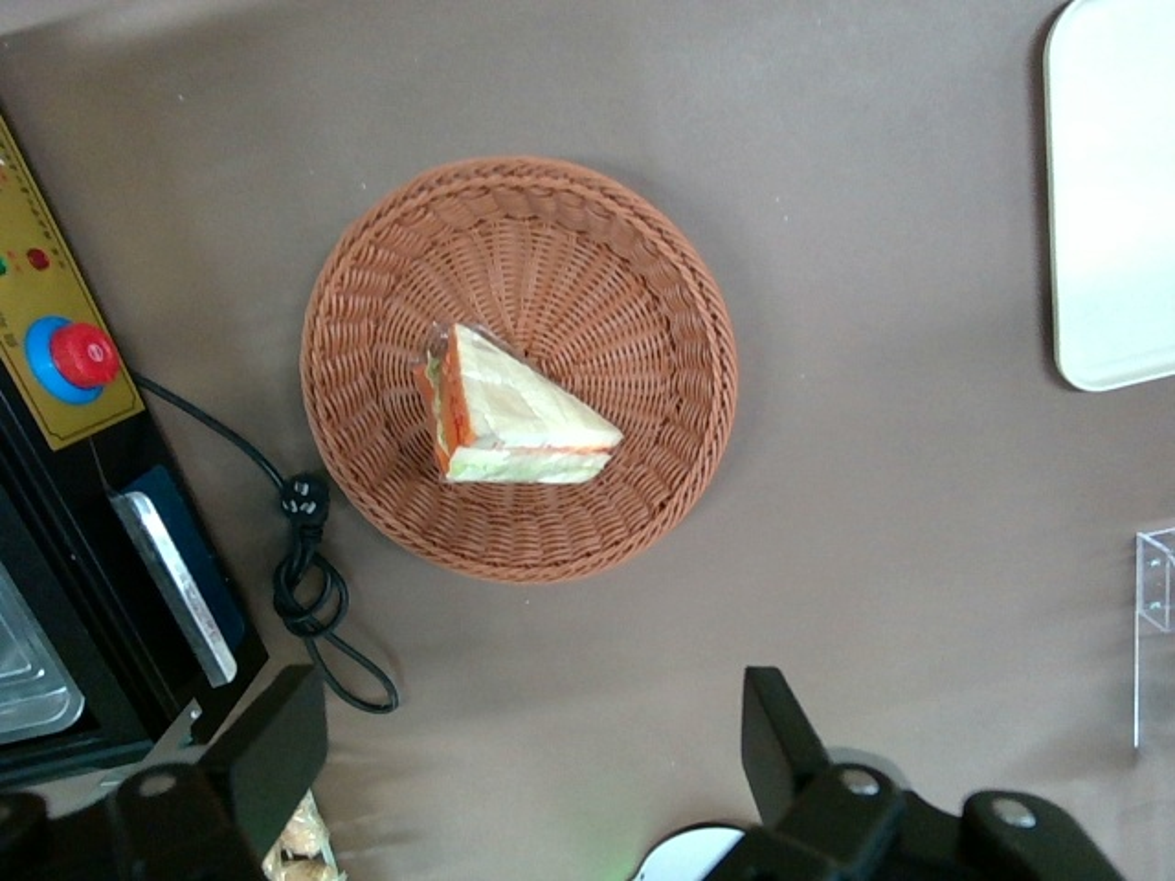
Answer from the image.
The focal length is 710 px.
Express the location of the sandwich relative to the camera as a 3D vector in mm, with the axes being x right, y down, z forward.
(-51, -14, 426)
